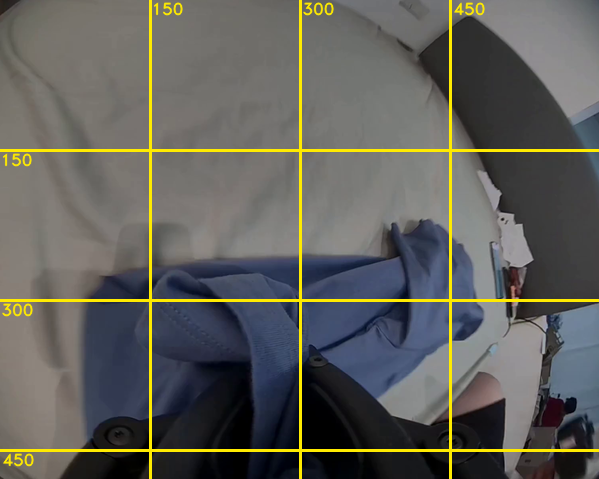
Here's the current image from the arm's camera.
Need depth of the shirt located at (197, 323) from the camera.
The shirt located at (197, 323) sits about 0.081 m away.
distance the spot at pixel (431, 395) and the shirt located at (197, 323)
The distance is about 0.331 m.
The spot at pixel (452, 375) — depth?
It's about 0.272 m away.
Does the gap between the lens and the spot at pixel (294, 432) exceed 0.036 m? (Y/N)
Y
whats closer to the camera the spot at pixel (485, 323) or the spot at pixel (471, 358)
The spot at pixel (471, 358) is closer to the camera.
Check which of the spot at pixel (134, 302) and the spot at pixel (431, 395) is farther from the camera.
I'd go with the spot at pixel (431, 395).
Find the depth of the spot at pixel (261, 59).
The camera is 0.250 m from the spot at pixel (261, 59).
